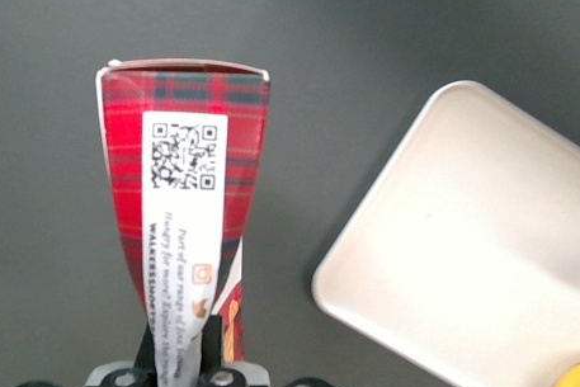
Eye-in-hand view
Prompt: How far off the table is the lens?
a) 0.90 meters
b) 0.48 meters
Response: b) 0.48 meters

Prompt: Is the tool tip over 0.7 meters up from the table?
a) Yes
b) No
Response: b) No

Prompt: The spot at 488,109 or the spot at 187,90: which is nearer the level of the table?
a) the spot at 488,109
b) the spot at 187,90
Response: a) the spot at 488,109

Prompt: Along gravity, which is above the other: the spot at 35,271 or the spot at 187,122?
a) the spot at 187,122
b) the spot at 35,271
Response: a) the spot at 187,122

